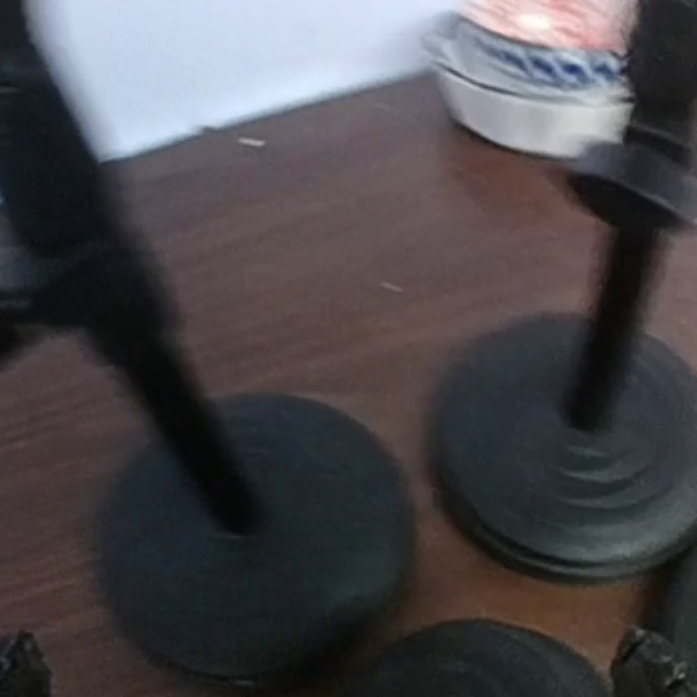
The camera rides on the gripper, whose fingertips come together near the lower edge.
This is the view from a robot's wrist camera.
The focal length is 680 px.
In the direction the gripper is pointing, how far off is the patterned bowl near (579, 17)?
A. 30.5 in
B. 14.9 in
B
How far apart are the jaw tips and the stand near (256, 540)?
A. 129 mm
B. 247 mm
A
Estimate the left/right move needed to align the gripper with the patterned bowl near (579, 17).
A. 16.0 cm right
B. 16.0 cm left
A
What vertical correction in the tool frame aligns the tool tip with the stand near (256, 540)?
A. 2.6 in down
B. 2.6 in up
A
